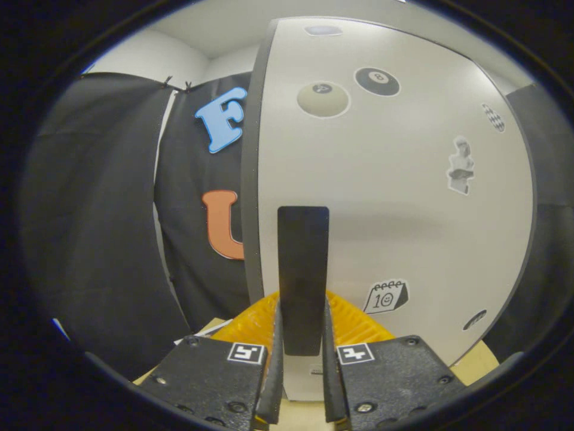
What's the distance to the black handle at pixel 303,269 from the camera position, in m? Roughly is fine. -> I'd estimate 0.12 m.
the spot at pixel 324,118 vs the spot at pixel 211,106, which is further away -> That's the spot at pixel 211,106.
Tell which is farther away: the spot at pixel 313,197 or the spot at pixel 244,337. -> The spot at pixel 313,197 is the farther one.
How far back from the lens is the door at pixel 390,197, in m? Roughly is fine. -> I'd estimate 0.16 m.
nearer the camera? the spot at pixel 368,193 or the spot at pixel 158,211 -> The spot at pixel 368,193 is closer.
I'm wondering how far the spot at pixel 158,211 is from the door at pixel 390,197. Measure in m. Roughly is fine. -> About 1.01 m.
